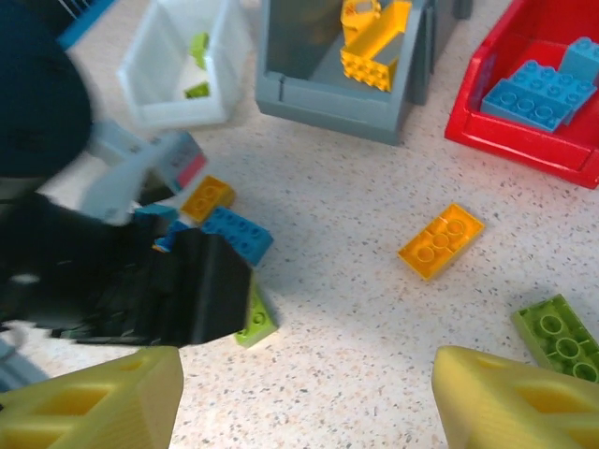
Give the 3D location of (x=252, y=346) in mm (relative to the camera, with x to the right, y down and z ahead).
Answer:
(-41, 99, 305)

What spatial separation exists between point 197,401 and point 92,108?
25.8 centimetres

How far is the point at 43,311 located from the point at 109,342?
32 millimetres

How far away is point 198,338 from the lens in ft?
0.589

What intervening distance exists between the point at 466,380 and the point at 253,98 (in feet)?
1.406

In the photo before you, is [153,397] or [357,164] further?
[357,164]

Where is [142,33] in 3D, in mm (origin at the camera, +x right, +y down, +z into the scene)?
(-192, -237, 439)

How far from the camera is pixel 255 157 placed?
0.402 meters

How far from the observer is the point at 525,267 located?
27.9cm

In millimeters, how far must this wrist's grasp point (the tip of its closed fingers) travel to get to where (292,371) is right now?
210

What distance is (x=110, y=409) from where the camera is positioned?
0.062m

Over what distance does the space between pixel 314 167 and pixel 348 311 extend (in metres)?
0.153

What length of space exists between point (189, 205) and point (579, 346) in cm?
33.5

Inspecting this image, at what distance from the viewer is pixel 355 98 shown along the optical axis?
32.4 centimetres

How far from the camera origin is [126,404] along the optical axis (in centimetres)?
6.5

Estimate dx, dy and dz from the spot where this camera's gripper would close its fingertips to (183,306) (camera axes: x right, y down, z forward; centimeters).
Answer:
(-6.0, 0.5, 9.1)

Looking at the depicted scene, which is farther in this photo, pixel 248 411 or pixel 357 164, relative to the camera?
pixel 357 164

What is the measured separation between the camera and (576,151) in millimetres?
266

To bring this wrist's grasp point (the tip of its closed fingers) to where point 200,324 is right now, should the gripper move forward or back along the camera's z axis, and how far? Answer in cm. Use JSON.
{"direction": "forward", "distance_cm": 8.9}

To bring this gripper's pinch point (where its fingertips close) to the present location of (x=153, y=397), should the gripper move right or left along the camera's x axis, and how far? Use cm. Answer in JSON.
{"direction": "left", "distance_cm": 3.2}

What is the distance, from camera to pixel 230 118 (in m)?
0.442

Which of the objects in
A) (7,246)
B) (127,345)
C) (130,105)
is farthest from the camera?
(130,105)

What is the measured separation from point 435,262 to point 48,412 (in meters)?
0.259

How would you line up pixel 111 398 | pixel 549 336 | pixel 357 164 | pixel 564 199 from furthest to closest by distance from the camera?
pixel 357 164, pixel 564 199, pixel 549 336, pixel 111 398

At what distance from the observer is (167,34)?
18.95 inches

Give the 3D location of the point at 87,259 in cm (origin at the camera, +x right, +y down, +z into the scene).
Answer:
(-9.6, 1.4, 16.3)

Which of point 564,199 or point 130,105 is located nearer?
point 564,199
